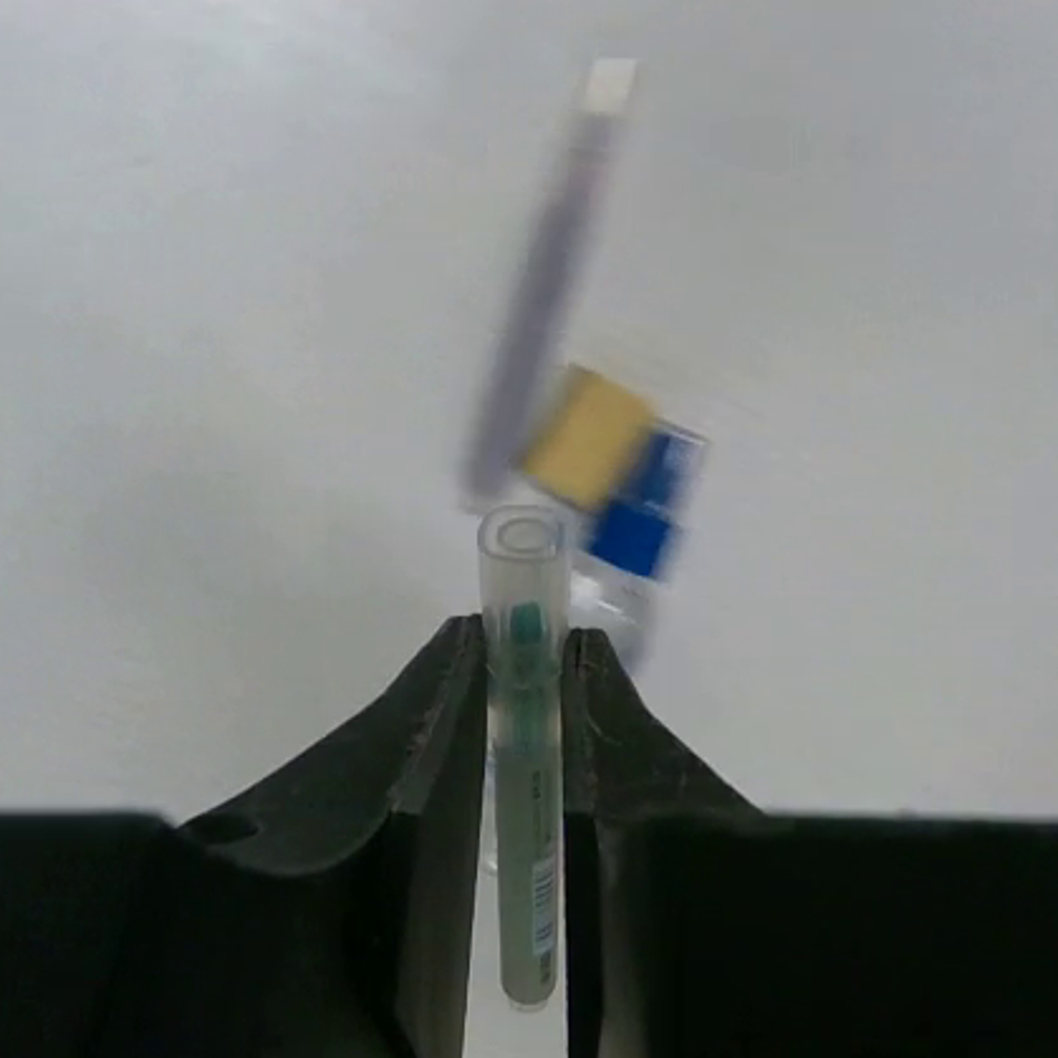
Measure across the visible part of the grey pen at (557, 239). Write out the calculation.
Real size ≈ 11.8 cm
Endpoints: (474, 509), (614, 58)
Size in the image = √((614 − 474)² + (509 − 58)²) = 472 px
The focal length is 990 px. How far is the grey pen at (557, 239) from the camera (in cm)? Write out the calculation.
Depth = focal length × real size ÷ size in the image = 990 × 11.8 ÷ 472 = 24.8 cm
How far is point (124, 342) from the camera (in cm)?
22.8
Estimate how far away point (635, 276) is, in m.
0.259
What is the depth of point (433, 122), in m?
0.235
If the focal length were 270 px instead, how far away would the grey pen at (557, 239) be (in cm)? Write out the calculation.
Depth = focal length × real size ÷ size in the image = 270 × 11.8 ÷ 472 = 6.8 cm
